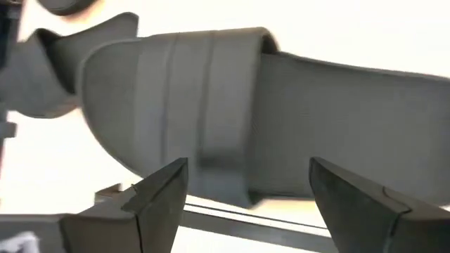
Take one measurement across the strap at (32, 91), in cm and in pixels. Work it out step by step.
True size ~ 10.0 cm
Endpoints: (12, 51), (46, 117)
Size in pixels = sqrt((46 - 12)**2 + (117 - 51)**2) = 74 px
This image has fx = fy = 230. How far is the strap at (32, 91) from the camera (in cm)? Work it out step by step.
Distance from the camera = focal length * true size / size in pixels = 230 * 10.0 / 74 = 31.1 cm
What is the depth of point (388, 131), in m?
0.148
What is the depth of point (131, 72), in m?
0.177
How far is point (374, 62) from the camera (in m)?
0.300
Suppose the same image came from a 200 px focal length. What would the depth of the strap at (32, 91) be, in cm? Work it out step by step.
Distance from the camera = focal length * true size / size in pixels = 200 * 10.0 / 74 = 27.0 cm
